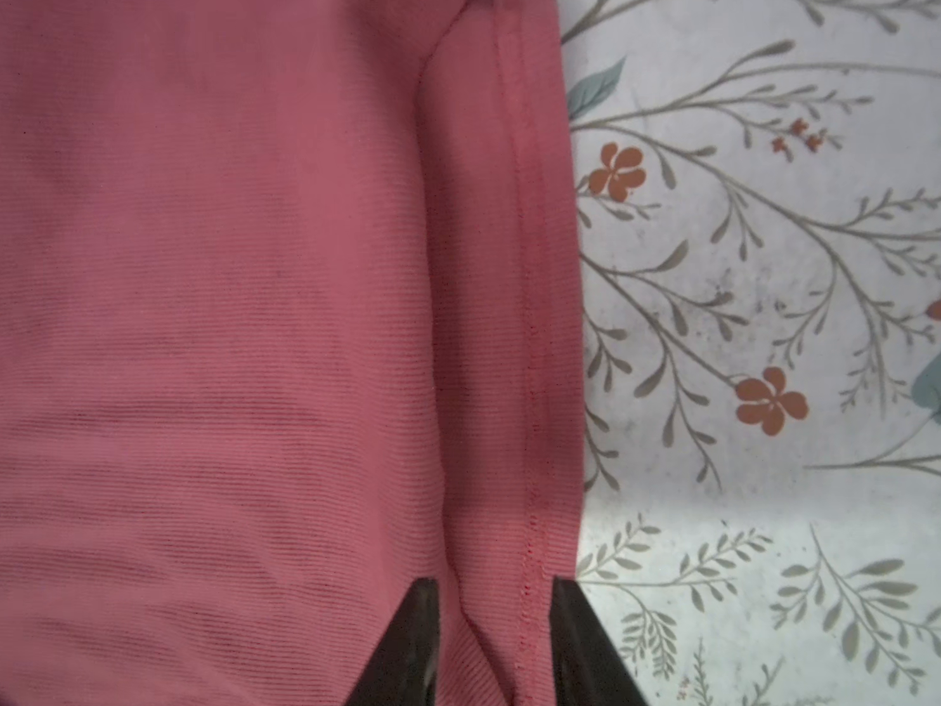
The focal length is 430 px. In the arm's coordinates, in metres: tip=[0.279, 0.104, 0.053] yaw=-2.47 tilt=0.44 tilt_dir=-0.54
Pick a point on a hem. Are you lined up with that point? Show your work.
Hem: pixel (539, 321)
Where the gripper would land: (512, 524)
Error right in the image ~ 0.009 m
Error up in the image ~ 0.059 m
Image right, in the arm's axes = (cos(yaw), sin(yaw)) = (cos(-2.47), sin(-2.47)) = (-0.783, -0.622)
Image up, in the arm's axes = (-sin(yaw), cos(yaw)) = (0.622, -0.783)
Move = error right * image right + error up * image up = 0.009 * (-0.783, -0.622) + 0.059 * (0.622, -0.783) = (0.030, -0.052) m
New position = tip + move = (0.279, 0.104) + (0.030, -0.052) = (0.309, 0.052) m
Length of the move = sqrt(0.030**2 + (-0.052)**2) = 0.060 m
Lined up (within 0.02 m)? 0.060 >= 0.02, so no
